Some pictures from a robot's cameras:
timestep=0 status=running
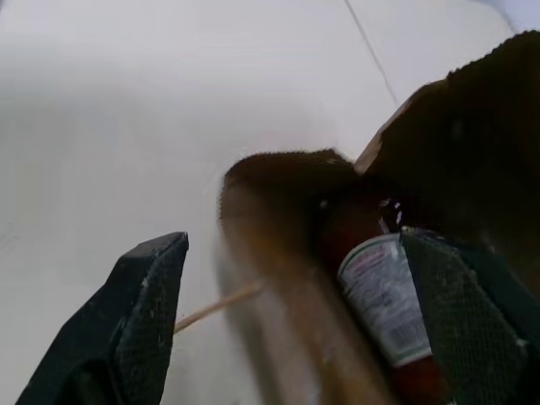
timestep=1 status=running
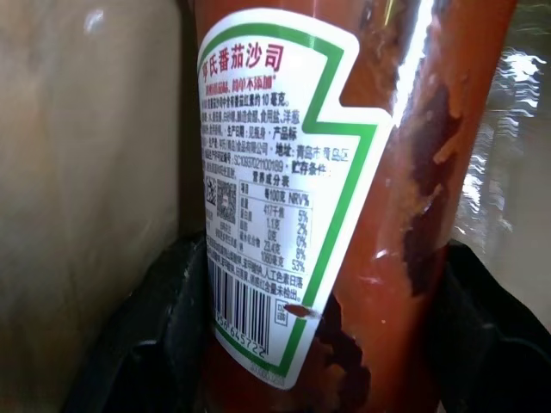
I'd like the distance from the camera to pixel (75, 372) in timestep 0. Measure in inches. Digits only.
2.1

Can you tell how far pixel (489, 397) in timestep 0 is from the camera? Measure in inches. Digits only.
2.7

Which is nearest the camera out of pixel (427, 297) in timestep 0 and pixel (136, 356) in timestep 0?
pixel (136, 356) in timestep 0

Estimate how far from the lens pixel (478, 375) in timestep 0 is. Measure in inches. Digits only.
2.8

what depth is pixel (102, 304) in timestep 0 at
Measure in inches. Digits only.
2.5

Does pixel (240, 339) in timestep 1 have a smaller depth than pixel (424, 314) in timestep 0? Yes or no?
yes

